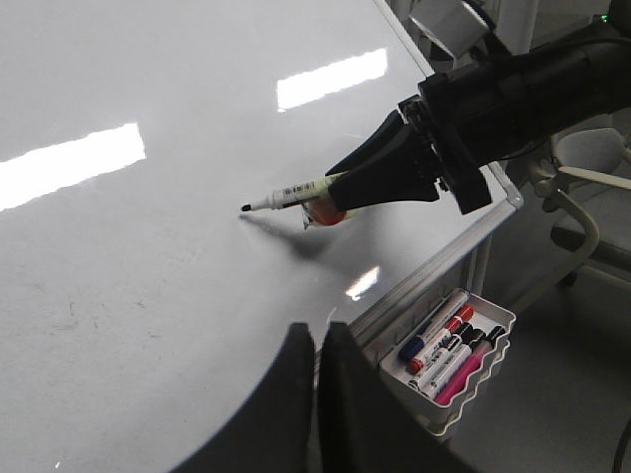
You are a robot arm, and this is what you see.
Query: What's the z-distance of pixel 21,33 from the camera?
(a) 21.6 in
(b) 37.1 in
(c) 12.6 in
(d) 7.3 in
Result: c
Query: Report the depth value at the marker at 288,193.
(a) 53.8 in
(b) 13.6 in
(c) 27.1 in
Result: b
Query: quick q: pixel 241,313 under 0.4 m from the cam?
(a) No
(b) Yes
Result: b
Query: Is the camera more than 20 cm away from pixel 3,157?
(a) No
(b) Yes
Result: b
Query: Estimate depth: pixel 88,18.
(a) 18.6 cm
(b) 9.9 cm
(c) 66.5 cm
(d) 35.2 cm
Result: d
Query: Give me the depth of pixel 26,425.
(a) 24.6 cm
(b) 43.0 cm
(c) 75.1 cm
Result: a
